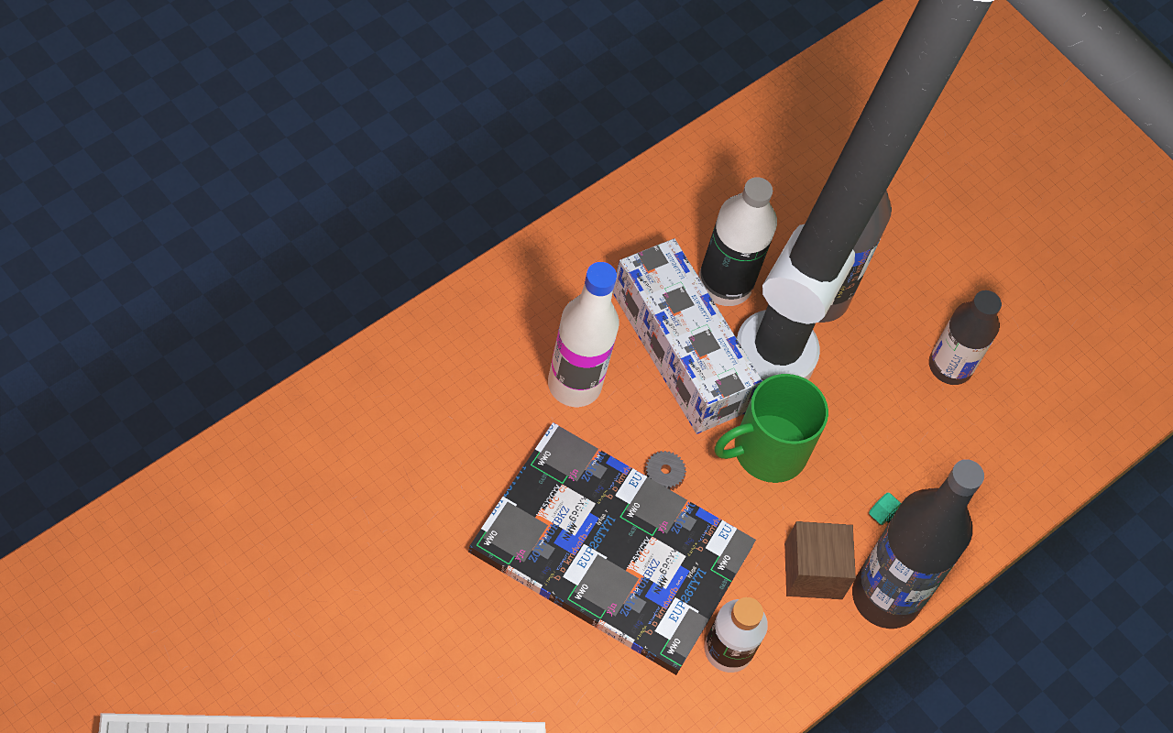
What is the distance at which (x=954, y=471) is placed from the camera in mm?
1871

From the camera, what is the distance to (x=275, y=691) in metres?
2.005

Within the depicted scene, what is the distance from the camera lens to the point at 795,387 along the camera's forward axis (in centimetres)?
215.2

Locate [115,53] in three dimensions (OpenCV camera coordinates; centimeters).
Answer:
(-72.8, -48.4, 312.1)

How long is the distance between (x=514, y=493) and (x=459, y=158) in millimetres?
1091

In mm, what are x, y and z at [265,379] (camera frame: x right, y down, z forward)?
(-459, 19, 2887)

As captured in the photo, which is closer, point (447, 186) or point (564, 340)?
point (564, 340)

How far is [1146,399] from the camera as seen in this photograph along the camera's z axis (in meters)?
2.287

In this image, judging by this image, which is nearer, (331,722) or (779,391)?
(331,722)

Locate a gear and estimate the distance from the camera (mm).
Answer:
(665, 464), 2164 mm

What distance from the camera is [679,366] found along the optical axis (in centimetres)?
216.7

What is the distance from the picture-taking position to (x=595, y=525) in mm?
2113

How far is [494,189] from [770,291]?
1.077m

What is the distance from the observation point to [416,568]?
6.838ft

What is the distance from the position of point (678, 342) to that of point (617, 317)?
0.362 feet

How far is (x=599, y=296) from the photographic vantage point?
2017 millimetres

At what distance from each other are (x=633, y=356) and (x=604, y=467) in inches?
5.94

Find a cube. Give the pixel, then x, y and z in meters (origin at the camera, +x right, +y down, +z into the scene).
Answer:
[819,560], at (0.240, 0.199, 2.077)

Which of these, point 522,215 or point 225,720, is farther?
point 522,215
